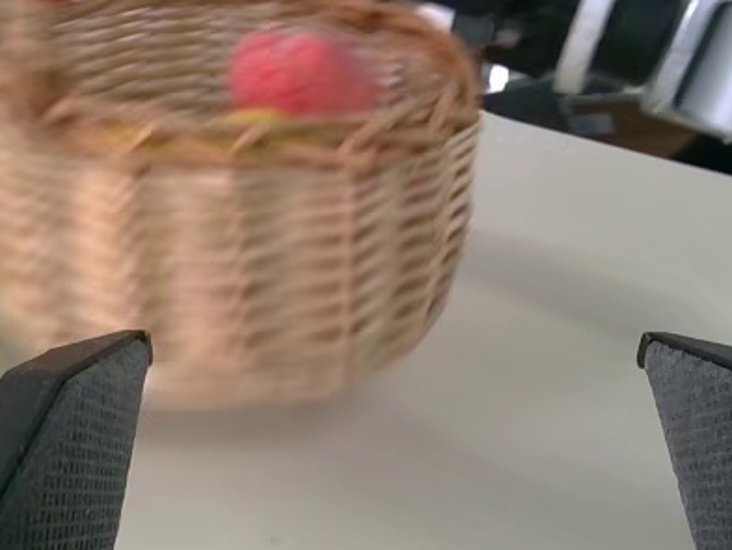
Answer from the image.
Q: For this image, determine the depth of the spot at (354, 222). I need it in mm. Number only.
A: 232
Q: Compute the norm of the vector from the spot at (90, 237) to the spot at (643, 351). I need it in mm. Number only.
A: 175
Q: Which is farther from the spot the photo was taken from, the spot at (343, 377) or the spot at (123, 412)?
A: spot at (343, 377)
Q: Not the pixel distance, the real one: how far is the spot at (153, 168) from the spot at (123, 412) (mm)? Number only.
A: 131
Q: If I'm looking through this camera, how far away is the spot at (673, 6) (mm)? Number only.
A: 287
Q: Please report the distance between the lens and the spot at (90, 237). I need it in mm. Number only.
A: 228
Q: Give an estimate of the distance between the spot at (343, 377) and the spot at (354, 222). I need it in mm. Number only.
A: 63
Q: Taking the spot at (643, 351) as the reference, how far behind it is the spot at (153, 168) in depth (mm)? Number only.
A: 100
